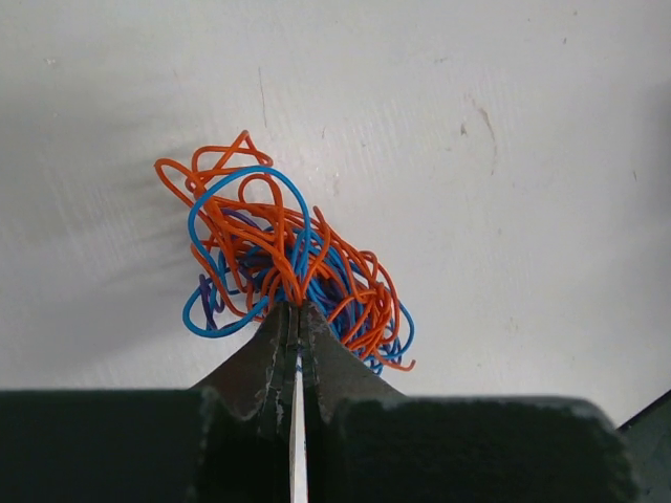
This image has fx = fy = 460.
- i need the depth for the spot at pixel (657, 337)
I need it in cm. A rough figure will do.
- ~34cm.
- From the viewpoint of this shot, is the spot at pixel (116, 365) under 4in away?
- No.
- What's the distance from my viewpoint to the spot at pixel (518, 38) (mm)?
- ~251mm.
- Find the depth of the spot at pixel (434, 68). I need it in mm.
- ~231mm.
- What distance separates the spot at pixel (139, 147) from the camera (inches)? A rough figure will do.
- ~7in.
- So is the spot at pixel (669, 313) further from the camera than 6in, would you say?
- Yes.
